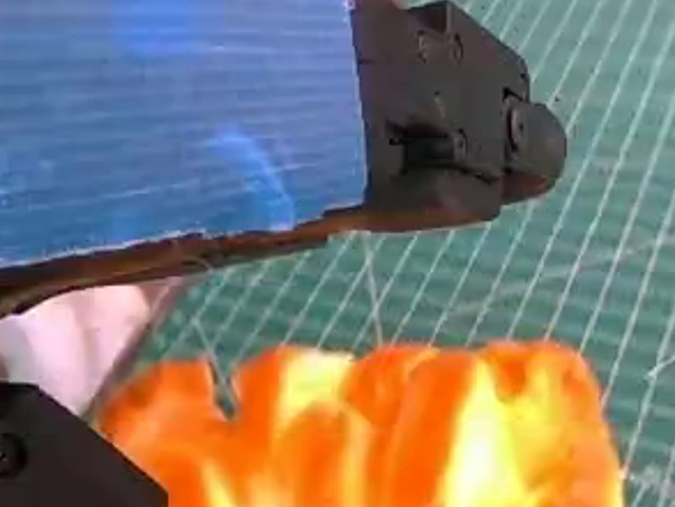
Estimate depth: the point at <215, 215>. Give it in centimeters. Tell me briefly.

About 7.4 centimeters.

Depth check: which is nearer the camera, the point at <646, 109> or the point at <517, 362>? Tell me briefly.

Going with the point at <517, 362>.

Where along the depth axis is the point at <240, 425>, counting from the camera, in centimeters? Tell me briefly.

The camera is 18.3 centimeters from the point at <240, 425>.

